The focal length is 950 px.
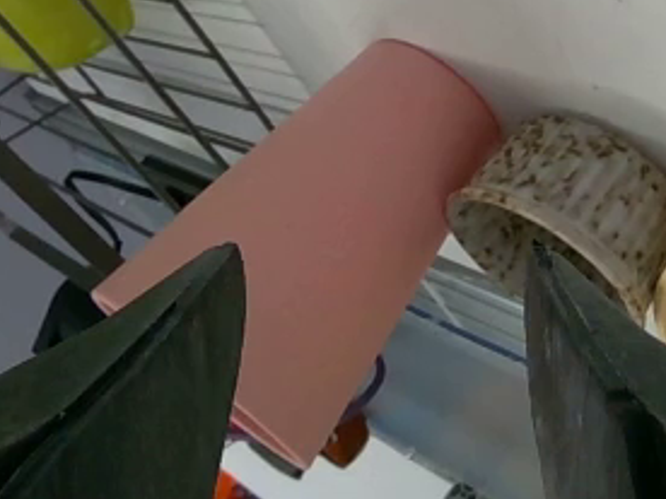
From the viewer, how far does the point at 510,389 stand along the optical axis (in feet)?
1.917

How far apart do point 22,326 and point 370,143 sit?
0.720 m

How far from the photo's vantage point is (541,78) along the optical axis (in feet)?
0.913

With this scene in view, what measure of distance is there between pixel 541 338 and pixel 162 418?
1.97 inches

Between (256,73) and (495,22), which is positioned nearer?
(495,22)

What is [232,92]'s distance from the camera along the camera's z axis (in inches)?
18.65

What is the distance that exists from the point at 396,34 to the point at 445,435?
0.603m

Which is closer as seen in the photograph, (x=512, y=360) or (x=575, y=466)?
(x=575, y=466)

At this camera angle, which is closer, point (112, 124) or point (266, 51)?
point (266, 51)

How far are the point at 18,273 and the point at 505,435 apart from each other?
1.601ft

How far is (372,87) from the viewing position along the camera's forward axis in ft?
1.013

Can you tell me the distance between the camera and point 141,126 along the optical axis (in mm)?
673

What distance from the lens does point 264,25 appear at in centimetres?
38.3

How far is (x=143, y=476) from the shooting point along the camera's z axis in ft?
0.328

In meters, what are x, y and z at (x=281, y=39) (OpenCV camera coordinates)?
(-0.021, -0.086, 0.383)

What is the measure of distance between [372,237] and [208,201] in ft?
0.172

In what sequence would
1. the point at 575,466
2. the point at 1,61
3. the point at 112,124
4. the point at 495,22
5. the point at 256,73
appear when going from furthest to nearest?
the point at 112,124, the point at 256,73, the point at 1,61, the point at 495,22, the point at 575,466

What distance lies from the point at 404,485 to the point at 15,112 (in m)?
0.800

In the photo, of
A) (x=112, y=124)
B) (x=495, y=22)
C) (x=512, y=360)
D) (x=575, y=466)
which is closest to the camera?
(x=575, y=466)

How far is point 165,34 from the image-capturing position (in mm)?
469

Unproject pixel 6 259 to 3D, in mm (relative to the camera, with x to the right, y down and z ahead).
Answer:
(-301, 7, 909)

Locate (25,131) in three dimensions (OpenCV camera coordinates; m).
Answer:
(-0.272, -0.106, 0.858)

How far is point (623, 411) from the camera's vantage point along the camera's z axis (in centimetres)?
8.2
